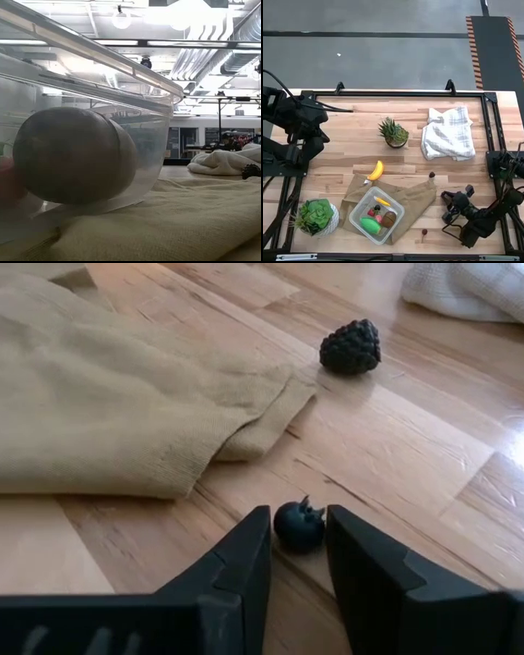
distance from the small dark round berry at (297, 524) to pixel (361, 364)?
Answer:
My estimate is 3.4 in.
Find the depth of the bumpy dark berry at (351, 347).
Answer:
Looks like 6.0 in.
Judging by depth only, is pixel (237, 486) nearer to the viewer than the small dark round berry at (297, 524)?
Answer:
No.
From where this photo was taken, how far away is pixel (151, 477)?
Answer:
Depth: 4.4 in.
